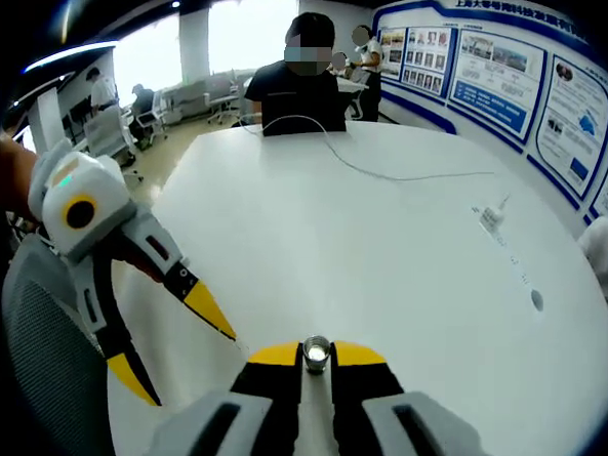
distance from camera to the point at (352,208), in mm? 309 millimeters
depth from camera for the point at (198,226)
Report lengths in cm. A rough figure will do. 28 centimeters
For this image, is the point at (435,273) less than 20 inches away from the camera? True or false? true
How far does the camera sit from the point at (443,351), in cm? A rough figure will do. 15 centimeters
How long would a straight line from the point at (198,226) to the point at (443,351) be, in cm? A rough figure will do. 34 centimeters
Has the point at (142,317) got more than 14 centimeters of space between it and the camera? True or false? true
